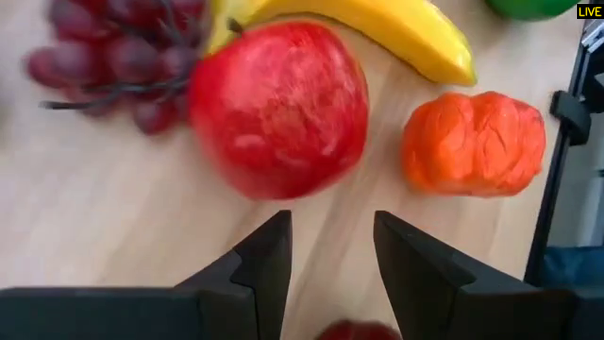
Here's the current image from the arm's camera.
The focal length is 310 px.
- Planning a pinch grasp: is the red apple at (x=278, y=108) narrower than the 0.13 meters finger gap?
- Yes
